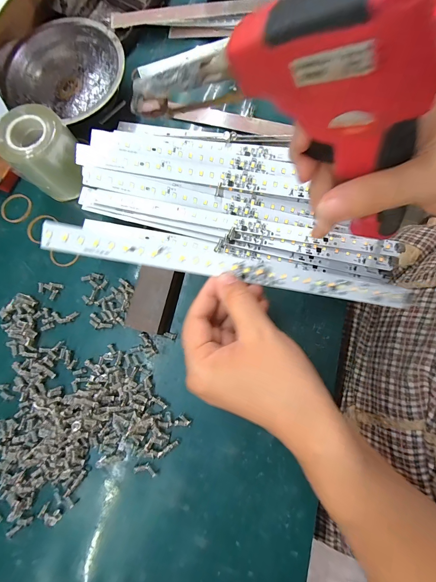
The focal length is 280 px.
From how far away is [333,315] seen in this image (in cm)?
26.1

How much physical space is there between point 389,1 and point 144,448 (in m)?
0.30

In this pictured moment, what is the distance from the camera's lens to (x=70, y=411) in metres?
0.26

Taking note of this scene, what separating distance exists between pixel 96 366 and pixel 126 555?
155mm

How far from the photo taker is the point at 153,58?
0.34 meters

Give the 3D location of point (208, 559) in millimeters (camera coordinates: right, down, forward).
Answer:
(-7, 217, 235)

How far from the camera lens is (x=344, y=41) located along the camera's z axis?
0.10 meters

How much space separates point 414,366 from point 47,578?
36.2cm

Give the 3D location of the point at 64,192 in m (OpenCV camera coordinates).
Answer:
(-0.156, -0.101, 0.297)

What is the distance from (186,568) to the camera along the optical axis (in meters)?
0.24

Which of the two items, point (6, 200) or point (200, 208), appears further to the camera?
point (6, 200)

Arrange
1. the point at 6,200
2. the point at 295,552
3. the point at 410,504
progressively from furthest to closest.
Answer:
the point at 6,200 → the point at 295,552 → the point at 410,504

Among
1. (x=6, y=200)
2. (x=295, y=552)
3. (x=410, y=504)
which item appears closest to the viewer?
(x=410, y=504)

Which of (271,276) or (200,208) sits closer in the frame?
(271,276)

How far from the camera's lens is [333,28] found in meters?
0.10

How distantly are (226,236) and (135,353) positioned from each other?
0.452 ft

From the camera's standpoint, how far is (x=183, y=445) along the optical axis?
0.25 m

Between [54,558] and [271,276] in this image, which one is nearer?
[271,276]

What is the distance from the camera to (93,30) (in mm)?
306

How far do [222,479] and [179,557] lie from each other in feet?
0.23

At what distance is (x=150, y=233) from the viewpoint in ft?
0.88

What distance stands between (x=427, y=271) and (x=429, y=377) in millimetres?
120

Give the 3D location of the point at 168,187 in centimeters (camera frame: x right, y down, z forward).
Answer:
(-4.6, -9.8, 27.0)
